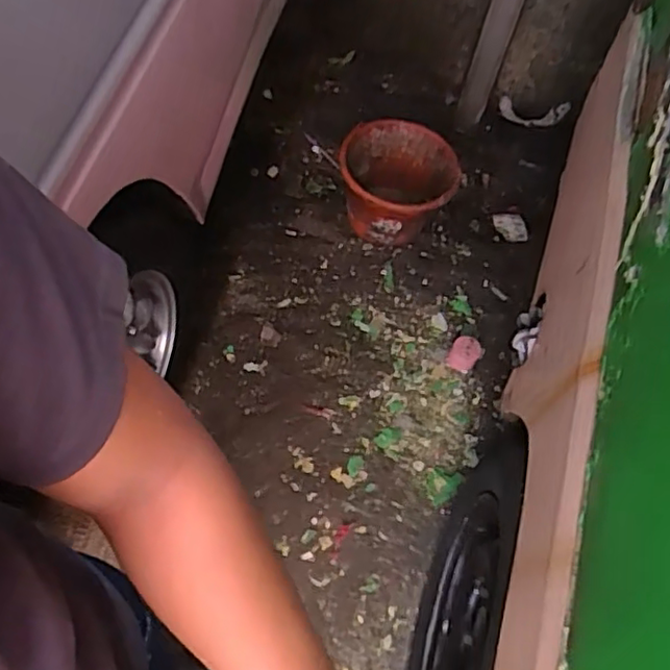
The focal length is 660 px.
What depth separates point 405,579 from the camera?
124.3 centimetres

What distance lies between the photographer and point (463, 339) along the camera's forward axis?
146.6 cm

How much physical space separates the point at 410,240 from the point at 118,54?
0.76 metres

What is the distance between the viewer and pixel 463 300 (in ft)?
4.99

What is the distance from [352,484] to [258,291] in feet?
1.59

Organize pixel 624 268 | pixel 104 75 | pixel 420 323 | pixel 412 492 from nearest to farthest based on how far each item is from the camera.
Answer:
1. pixel 624 268
2. pixel 104 75
3. pixel 412 492
4. pixel 420 323

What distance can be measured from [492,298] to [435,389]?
28.1 cm

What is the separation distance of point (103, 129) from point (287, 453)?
711 millimetres

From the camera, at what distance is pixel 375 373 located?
1425 millimetres

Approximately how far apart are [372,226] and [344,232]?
0.315 ft

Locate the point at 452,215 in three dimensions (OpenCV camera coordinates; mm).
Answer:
(296, -302, 1665)

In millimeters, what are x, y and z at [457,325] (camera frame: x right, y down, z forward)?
(276, -21, 1489)

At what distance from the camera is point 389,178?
5.174 feet

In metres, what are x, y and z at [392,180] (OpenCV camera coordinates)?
(0.137, -0.369, 1.575)

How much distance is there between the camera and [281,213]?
5.179ft

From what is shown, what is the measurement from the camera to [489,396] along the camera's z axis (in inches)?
56.32

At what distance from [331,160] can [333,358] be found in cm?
52.7

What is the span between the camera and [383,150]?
156.9cm

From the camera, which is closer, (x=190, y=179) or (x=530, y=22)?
(x=190, y=179)

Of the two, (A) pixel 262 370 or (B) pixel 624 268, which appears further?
(A) pixel 262 370

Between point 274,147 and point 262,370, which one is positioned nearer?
point 262,370

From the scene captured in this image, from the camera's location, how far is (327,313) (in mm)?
1488

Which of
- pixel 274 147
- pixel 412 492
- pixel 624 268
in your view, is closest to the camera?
pixel 624 268
